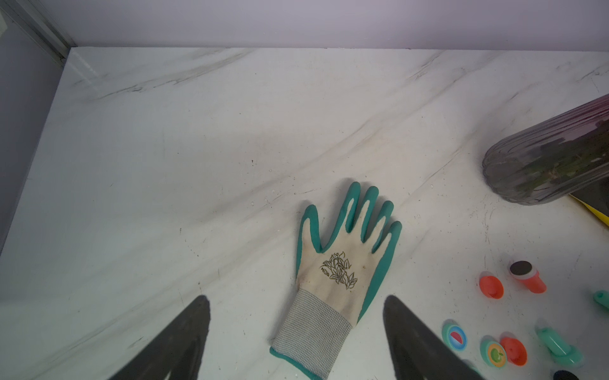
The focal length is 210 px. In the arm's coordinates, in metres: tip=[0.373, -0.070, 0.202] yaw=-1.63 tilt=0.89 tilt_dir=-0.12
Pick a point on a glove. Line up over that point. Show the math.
Glove: at (341, 272)
Spot straight below the gripper: (288, 295)
Gap right in the image ≈ 0.065 m
Gap up in the image ≈ 0.025 m
Image right, in the arm's axes = (cos(yaw), sin(yaw)) = (cos(-1.63), sin(-1.63)) = (-0.059, -0.998)
Image up, in the arm's axes = (-sin(yaw), cos(yaw)) = (0.998, -0.059)
Move = gap right × image right + gap up × image up = 0.065 × (-0.059, -0.998) + 0.025 × (0.998, -0.059) = (0.021, -0.066) m
Target = tip + move = (0.373, -0.070) + (0.021, -0.066) = (0.394, -0.136) m
Distance to move = √(0.021² + (-0.066)²) = 0.069 m
Lined up before the move (within 0.02 m)? 0.069 ≥ 0.02, so no
